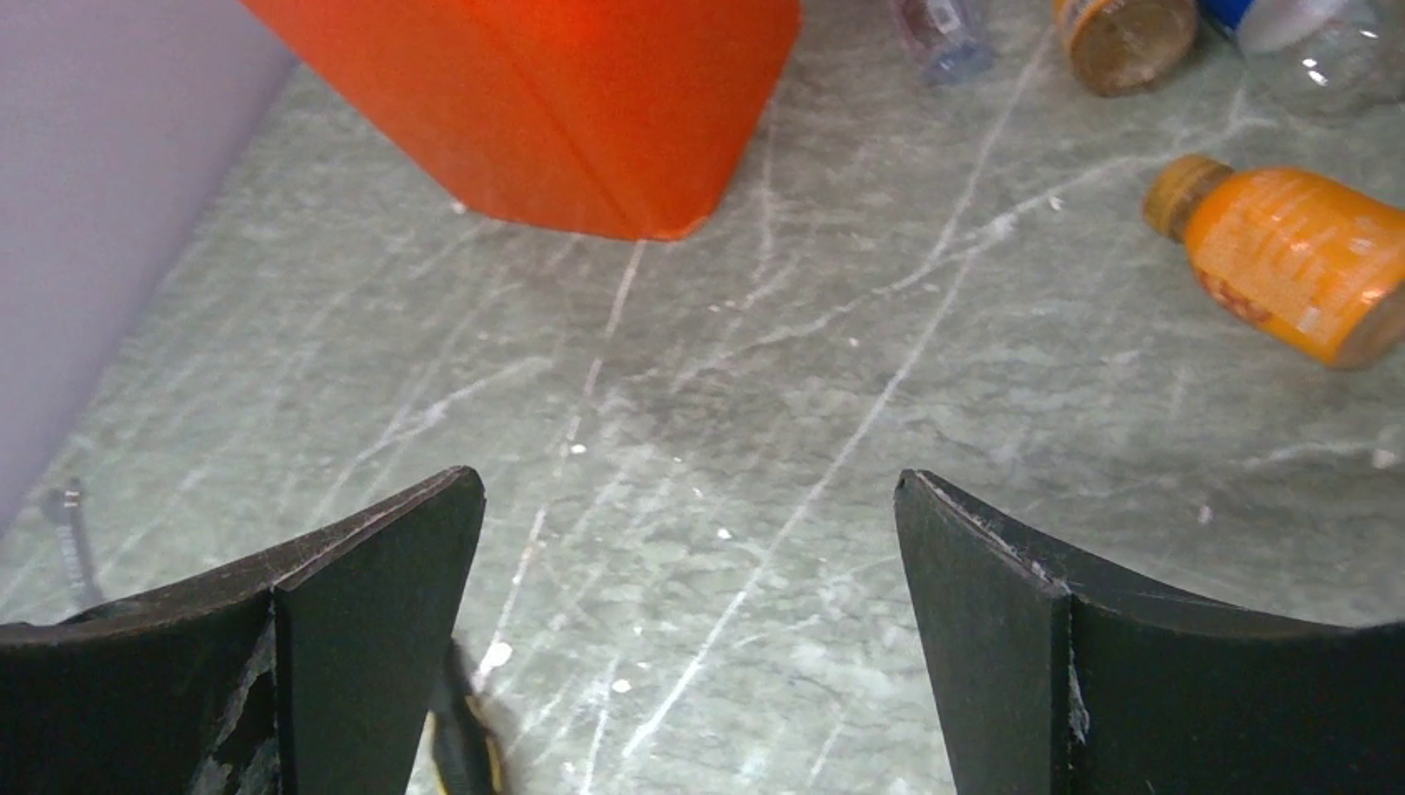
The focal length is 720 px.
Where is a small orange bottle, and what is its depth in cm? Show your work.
Pixel: (1294, 244)
Opposite edges: (1251, 323), (1314, 174)
Apparent size = √((1314 - 1251)² + (323 - 174)²) = 162 px
True size ≈ 6.7 cm
Distance from the camera = focal length × true size / apparent size = 720 × 6.7 / 162 = 29.8 cm
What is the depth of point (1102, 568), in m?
0.090
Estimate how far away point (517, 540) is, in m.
0.431
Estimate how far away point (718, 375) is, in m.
0.434
